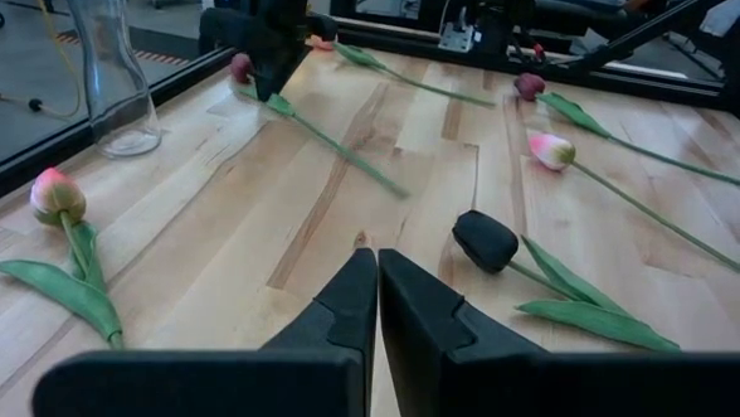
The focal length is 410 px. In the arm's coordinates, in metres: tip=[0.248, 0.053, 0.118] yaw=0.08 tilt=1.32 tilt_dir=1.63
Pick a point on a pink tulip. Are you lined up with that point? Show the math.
Pink tulip: pixel (551, 148)
Going straight down, the gripper lands: below the picture
Gap right in the picture ≈ 0.211 m
Gap up in the picture ≈ 0.285 m
Picture right, in the arm's axes = (cos(yaw), sin(yaw)) = (cos(0.08), sin(0.08)) = (0.997, 0.080)
Picture up, in the arm's axes = (-sin(yaw), cos(yaw)) = (-0.080, 0.997)
Move = gap right * picture right + gap up * picture up = 0.211 * (0.997, 0.080) + 0.285 * (-0.080, 0.997) = (0.188, 0.301) m
New position = tip + move = (0.248, 0.053) + (0.188, 0.301) = (0.436, 0.354) m
Length of the move = sqrt(0.188^2 + 0.301^2) = 0.355 m
Lined up (within 0.02 m)? 0.355 >= 0.02, so no
